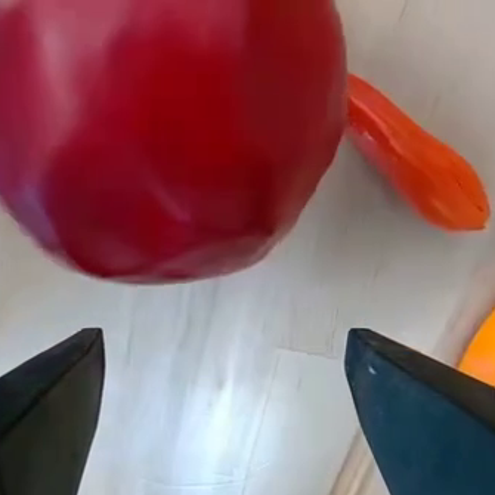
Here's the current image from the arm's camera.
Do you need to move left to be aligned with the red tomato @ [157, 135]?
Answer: yes
